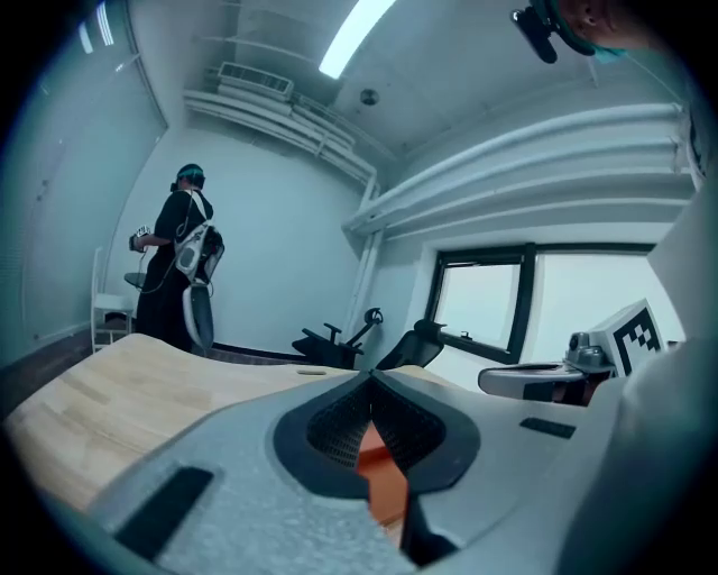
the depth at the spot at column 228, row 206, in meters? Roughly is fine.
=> About 1.52 m from the camera.
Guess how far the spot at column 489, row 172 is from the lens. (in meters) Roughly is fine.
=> Roughly 0.81 m.
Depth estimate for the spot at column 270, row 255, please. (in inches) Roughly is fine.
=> It's roughly 72 in from the lens.
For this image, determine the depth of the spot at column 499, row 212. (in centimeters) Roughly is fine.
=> That's 103 cm.
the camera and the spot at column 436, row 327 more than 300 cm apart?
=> No
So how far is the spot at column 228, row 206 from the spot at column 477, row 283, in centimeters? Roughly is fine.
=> Just about 272 cm.
